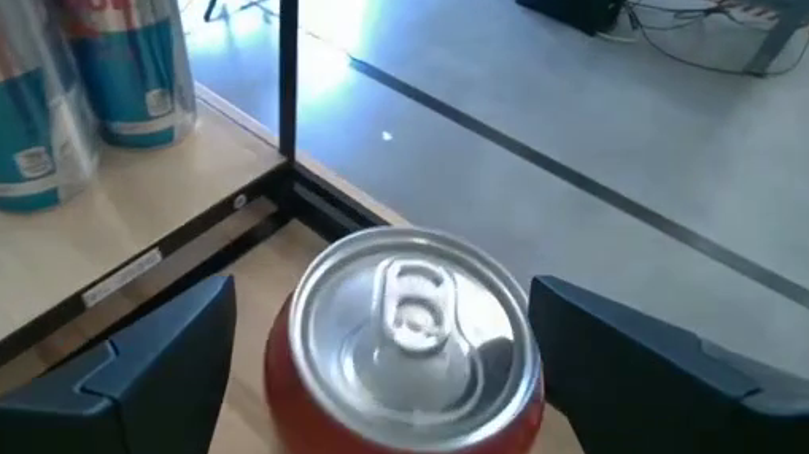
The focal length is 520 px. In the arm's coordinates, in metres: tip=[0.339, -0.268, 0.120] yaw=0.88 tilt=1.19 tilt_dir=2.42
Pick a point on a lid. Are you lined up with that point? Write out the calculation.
Lid: pixel (409, 316)
Spot straight below the gripper: (396, 301)
Error right in the image ≈ 0.003 m
Error up in the image ≈ -0.002 m
Image right, in the arm's axes = (cos(yaw), sin(yaw)) = (cos(0.88), sin(0.88)) = (0.637, 0.771)
Image up, in the arm's axes = (-sin(yaw), cos(yaw)) = (-0.771, 0.637)
Move = error right × image right + error up × image up = 0.003 × (0.637, 0.771) + (-0.002) × (-0.771, 0.637) = (0.003, 0.001) m
Goal = tip + move = (0.339, -0.268) + (0.003, 0.001) = (0.342, -0.267) m
Length of the move = √(0.003² + 0.001²) = 0.003 m
Lined up (within 0.02 m)? 0.003 < 0.02, so yes
